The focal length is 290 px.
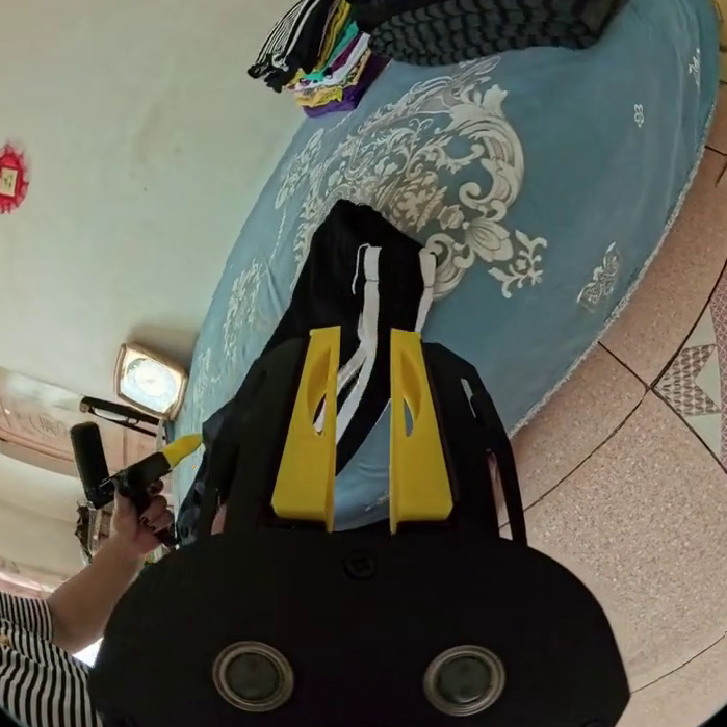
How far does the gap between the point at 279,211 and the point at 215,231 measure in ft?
1.650

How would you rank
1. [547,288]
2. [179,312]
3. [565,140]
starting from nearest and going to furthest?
[565,140] → [547,288] → [179,312]

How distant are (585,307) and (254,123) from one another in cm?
113.4

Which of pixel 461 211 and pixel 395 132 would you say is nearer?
pixel 461 211

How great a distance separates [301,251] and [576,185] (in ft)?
1.340

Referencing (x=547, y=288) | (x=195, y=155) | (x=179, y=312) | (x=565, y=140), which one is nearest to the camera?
(x=565, y=140)

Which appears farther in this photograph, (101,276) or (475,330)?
(101,276)

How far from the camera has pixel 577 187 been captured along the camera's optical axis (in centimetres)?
17.8

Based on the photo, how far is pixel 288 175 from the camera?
71.3 cm

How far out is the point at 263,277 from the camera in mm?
614

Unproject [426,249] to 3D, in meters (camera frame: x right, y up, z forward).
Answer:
(0.055, 0.098, 0.236)

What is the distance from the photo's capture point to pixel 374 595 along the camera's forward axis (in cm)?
4.3

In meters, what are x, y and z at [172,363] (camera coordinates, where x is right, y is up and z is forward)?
(-0.908, -0.015, 1.210)

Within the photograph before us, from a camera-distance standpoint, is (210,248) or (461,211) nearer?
(461,211)

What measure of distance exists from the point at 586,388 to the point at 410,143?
0.614 meters

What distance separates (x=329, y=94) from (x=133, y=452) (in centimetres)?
242.8

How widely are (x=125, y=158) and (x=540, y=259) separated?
1.258m

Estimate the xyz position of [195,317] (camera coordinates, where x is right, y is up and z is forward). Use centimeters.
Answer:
(-76.6, 19.6, 118.1)

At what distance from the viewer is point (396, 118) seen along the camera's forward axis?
0.332 m

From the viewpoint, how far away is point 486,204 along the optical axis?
20.7 centimetres

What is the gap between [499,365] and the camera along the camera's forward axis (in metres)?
0.288

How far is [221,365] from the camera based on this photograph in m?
0.748

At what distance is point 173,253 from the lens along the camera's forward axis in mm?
967
